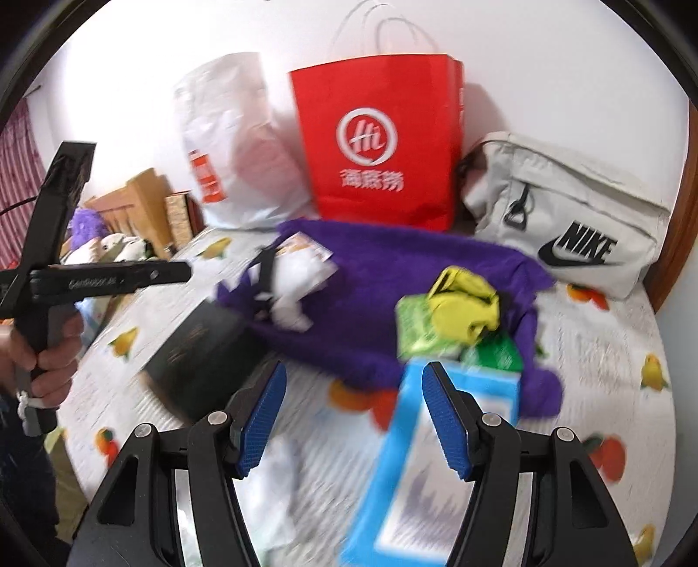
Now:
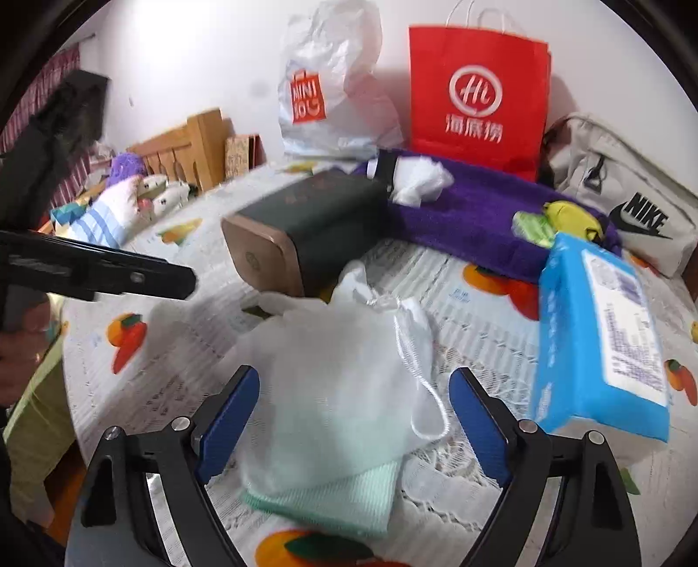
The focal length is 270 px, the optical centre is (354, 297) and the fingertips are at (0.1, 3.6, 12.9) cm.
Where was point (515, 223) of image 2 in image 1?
[398, 314]
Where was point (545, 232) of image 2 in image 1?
[426, 325]
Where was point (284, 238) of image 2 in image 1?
[169, 398]
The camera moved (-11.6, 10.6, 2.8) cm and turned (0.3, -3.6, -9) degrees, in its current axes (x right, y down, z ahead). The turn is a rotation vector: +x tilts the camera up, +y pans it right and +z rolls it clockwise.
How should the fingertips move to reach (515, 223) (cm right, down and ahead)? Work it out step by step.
Match in image 1: (398, 314)
Lens distortion: too large to triangulate
Depth ≈ 24.6 cm
Right of the camera ≈ 17.4 cm
Down from the camera ≈ -8.0 cm
Offset = (right, down, depth) − fingertips = (17.4, -8.0, 24.6) − (0.1, 3.6, 12.9) = (17.3, -11.6, 11.7) cm
Is that point where the fingertips would close? no
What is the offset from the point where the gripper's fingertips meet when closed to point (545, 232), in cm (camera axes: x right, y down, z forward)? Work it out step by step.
Match in image 1: (426, 325)
Lens distortion: too large to triangulate
Depth ≈ 21.8 cm
Right of the camera ≈ 19.3 cm
Down from the camera ≈ -6.6 cm
Offset = (right, down, depth) − fingertips = (19.3, -6.6, 21.8) − (0.1, 3.6, 12.9) = (19.2, -10.2, 8.9) cm
Is that point where the fingertips would close? no
